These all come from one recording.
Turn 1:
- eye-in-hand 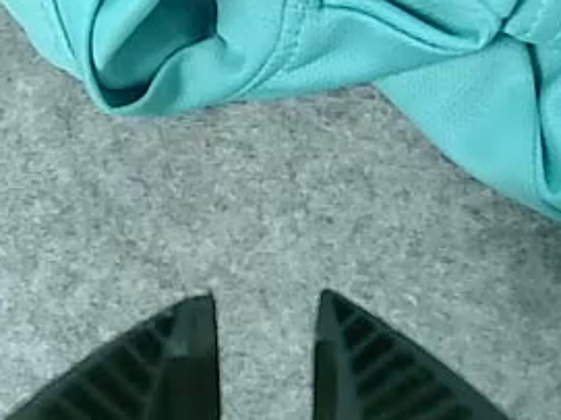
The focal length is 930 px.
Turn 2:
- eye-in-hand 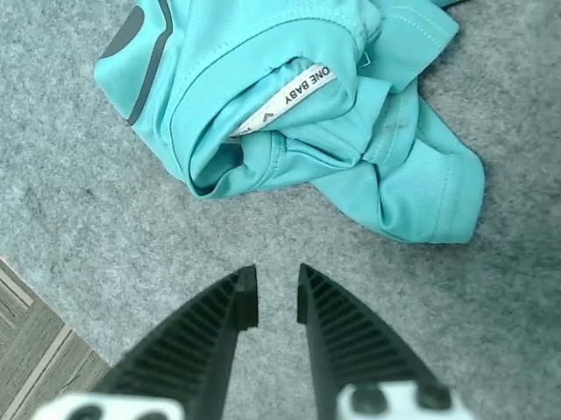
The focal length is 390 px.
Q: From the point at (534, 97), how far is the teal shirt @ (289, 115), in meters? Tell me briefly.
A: Estimated: 0.124 meters.
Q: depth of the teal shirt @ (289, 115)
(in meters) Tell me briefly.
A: 0.180 meters.
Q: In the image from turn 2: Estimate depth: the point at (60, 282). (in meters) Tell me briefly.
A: About 0.256 meters.
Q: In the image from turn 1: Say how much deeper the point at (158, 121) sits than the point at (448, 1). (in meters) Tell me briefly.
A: Roughly 0.046 meters farther from the camera.
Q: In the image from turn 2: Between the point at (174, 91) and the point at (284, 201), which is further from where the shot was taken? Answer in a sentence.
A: The point at (284, 201), it's more distant.
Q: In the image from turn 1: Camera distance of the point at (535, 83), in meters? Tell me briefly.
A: Roughly 0.202 meters.
